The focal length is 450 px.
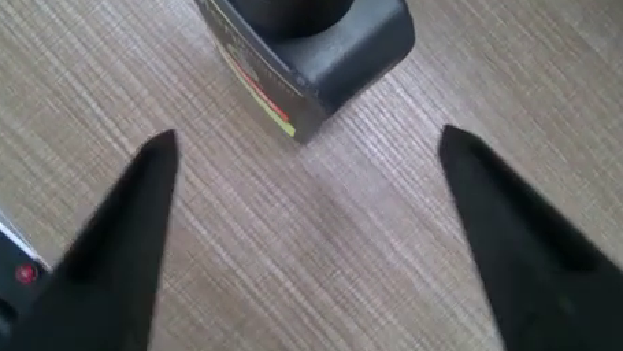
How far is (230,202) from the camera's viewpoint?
0.211 metres

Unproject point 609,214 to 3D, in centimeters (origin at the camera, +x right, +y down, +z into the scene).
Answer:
(14.7, 1.9, 23.5)

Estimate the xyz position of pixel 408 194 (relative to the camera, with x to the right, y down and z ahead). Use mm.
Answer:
(46, 9, 222)

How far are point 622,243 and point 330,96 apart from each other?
0.655ft

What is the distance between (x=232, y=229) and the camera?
0.211m

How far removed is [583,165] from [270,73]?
7.39 inches

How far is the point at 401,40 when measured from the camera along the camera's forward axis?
0.376ft

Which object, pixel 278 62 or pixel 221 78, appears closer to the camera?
pixel 278 62

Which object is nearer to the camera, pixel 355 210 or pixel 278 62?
pixel 278 62

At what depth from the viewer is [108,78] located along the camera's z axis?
21.0cm

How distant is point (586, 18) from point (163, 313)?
25.8cm

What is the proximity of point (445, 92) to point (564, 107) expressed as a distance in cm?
6.2

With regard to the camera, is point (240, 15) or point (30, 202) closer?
point (240, 15)

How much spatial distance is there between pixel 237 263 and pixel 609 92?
0.678 feet

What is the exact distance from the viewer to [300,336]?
0.211 metres

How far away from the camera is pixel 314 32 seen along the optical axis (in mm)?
105

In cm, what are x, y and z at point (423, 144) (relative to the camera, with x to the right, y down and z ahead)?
(5.4, -1.5, 22.4)

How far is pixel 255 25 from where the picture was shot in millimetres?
106

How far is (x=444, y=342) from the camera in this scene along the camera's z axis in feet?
0.720

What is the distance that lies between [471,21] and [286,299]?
0.543 ft

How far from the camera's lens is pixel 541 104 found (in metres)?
0.234
